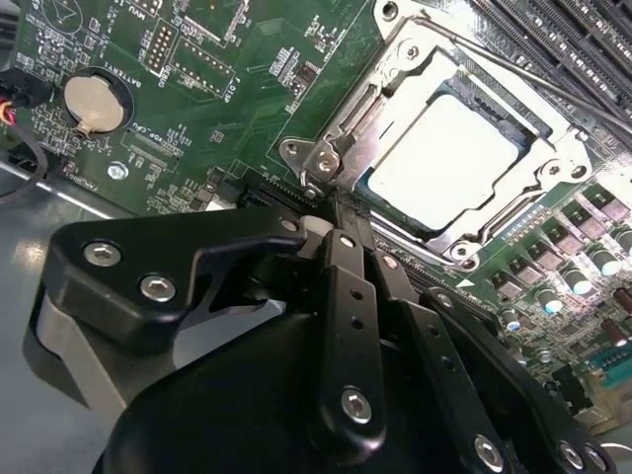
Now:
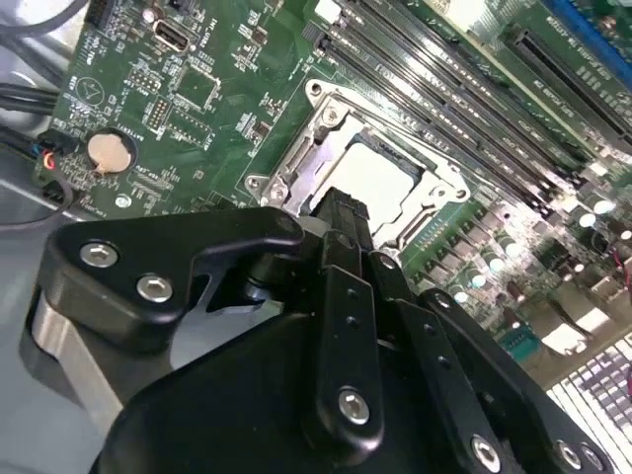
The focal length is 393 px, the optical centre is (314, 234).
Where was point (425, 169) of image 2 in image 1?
[536, 135]
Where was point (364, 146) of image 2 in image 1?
[455, 100]
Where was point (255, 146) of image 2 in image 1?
[296, 98]
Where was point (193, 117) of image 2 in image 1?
[209, 52]
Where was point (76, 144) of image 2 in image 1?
[50, 91]
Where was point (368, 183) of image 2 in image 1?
[454, 153]
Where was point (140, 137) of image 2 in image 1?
[137, 83]
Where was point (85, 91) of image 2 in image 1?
[55, 11]
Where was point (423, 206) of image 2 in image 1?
[524, 188]
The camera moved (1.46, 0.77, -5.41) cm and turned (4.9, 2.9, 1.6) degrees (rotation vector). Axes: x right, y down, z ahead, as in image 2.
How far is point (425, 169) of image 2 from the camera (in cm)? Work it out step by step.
Match in image 1: (536, 135)
Lens distortion: small
Without the rotation = (536, 135) rotated by (-4.9, -2.9, -1.6) degrees = (505, 167)
Parallax in x = 505 - 425 = 80 px
Pixels from centre = 505 - 314 = 191 px
Depth = (focal length × move right - pixels from centre × move ahead) / parallax = (393 × 1.46 - 191 × (-5.41)) / 80 = (573.78 - (-1033.31)) / 80 = 1607.09 / 80 = 20.1 cm
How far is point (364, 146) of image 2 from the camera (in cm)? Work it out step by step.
Match in image 1: (455, 100)
Lens distortion: small
Without the rotation = (455, 100) rotated by (-4.9, -2.9, -1.6) degrees = (427, 135)
Parallax in x = 427 - 364 = 63 px
Pixels from centre = 427 - 314 = 113 px
Depth = (focal length × move right - pixels from centre × move ahead) / parallax = (393 × 1.46 - 113 × (-5.41)) / 63 = (573.78 - (-611.33)) / 63 = 1185.11 / 63 = 18.8 cm
